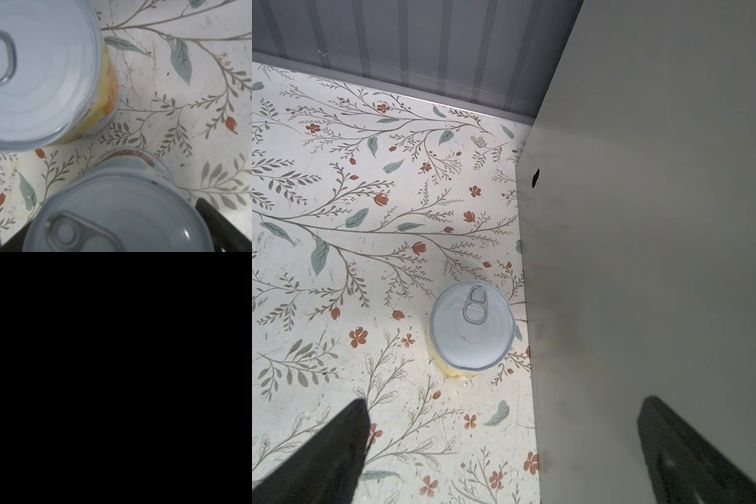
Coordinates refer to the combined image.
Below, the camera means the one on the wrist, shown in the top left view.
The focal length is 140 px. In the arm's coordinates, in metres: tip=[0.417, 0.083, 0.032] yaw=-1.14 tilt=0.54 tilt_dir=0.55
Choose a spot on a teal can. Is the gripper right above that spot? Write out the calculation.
Teal can: pixel (116, 217)
Spot straight below the gripper: (128, 206)
Offset right in the picture ≈ -0.002 m
Offset up in the picture ≈ 0.014 m (measured in the arm's xy plane; from this camera angle, the point appears below the landing spot)
Picture right, in the arm's axes = (cos(yaw), sin(yaw)) = (cos(-1.14), sin(-1.14)) = (0.418, -0.909)
Picture up, in the arm's axes = (-sin(yaw), cos(yaw)) = (0.909, 0.418)
Move = offset right × picture right + offset up × picture up = -0.002 × (0.418, -0.909) + 0.014 × (0.909, 0.418) = (0.012, 0.008) m
New position = tip + move = (0.417, 0.083) + (0.012, 0.008) = (0.429, 0.091) m
Distance to move = √(0.012² + 0.008²) = 0.014 m
Lined up (within 0.02 m)? 0.014 < 0.02, so yes
